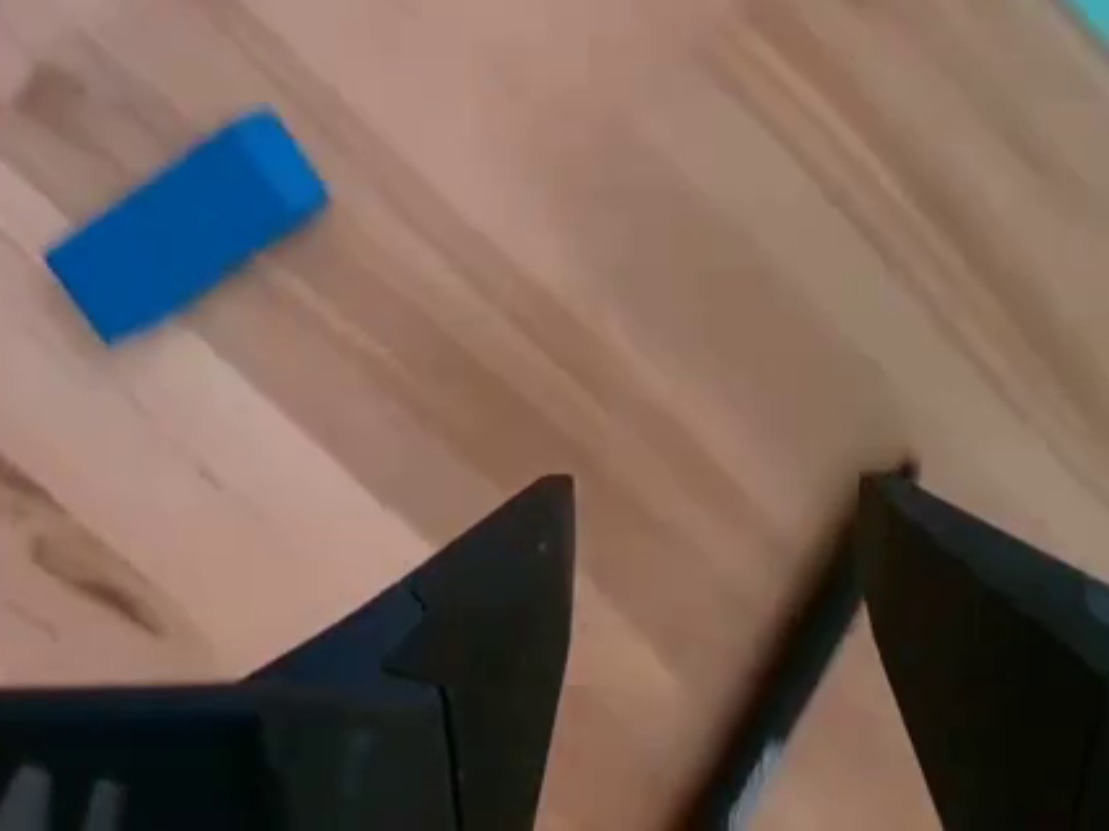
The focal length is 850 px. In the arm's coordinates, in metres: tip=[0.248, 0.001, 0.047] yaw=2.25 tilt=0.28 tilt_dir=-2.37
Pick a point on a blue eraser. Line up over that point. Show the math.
Blue eraser: pixel (240, 194)
Spot straight below the gripper: (705, 430)
Error right in the picture: about -0.087 m
Error up in the picture: about 0.046 m
Picture right, in the arm's axes = (cos(yaw), sin(yaw)) = (cos(2.25), sin(2.25)) = (-0.628, 0.778)
Picture up, in the arm's axes = (-sin(yaw), cos(yaw)) = (-0.778, -0.628)
Move = error right * picture right + error up * picture up = -0.087 * (-0.628, 0.778) + 0.046 * (-0.778, -0.628) = (0.019, -0.097) m
New position = tip + move = (0.248, 0.001) + (0.019, -0.097) = (0.267, -0.096) m
Length of the move = sqrt(0.019^2 + (-0.097)^2) = 0.099 m
Lined up to begin with (within 0.02 m)? 0.099 >= 0.02, so no
